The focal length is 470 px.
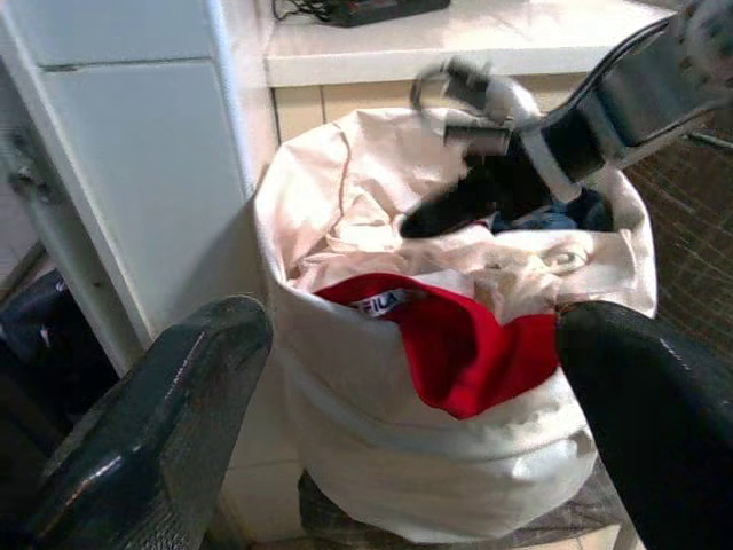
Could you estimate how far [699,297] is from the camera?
0.508 meters

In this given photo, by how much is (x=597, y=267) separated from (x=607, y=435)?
0.292 meters

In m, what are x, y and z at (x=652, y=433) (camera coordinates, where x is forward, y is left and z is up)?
(0.072, -0.044, -0.024)

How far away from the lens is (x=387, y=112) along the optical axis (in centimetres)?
52.6

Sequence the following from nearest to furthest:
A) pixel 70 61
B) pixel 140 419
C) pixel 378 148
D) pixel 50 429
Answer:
1. pixel 140 419
2. pixel 70 61
3. pixel 50 429
4. pixel 378 148

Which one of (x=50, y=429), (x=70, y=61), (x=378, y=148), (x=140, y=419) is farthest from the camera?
(x=378, y=148)

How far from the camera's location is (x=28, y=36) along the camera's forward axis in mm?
298

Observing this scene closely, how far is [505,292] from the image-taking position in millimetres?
335

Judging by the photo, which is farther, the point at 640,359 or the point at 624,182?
the point at 624,182

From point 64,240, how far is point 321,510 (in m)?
0.373

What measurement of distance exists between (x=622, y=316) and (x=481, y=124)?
25.3 cm

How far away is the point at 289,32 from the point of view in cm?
63.8

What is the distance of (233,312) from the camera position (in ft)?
0.283

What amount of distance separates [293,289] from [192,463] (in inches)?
9.23

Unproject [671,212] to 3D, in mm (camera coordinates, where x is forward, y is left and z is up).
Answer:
(560, -369, 85)

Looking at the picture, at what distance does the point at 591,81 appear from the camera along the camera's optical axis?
0.274 meters

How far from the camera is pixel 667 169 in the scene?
0.572 m

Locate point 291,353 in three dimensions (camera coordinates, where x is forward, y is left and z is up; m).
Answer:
(0.367, 0.062, -0.057)

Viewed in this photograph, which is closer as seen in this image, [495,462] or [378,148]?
[495,462]

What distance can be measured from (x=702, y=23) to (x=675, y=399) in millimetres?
242

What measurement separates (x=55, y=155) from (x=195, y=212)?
4.24 inches

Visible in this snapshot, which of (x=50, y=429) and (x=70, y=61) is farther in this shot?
(x=50, y=429)

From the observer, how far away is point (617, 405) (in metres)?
0.080
